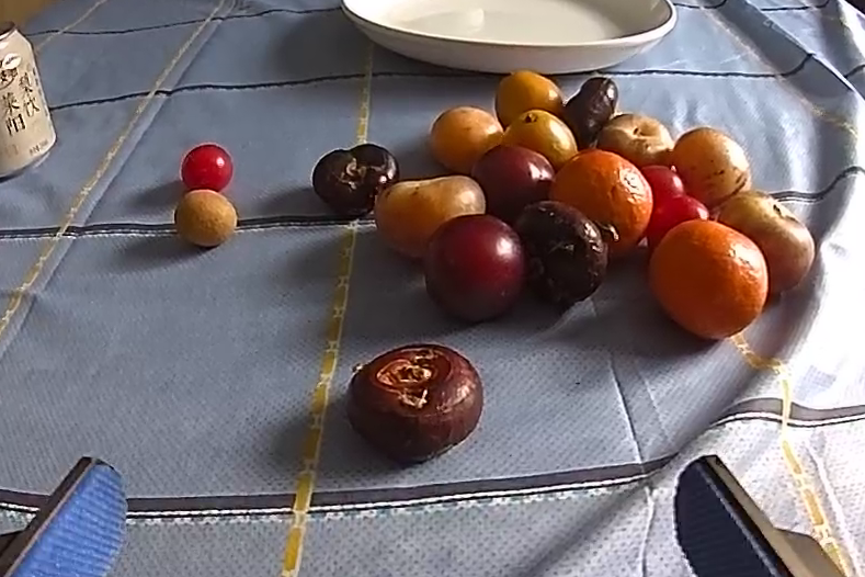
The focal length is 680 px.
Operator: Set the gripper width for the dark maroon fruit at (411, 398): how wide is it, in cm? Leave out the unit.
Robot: 4.0
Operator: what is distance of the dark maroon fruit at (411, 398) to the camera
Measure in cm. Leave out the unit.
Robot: 19.4
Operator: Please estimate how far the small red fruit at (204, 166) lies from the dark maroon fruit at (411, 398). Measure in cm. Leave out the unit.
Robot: 19.8
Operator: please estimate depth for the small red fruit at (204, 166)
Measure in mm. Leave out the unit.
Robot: 335
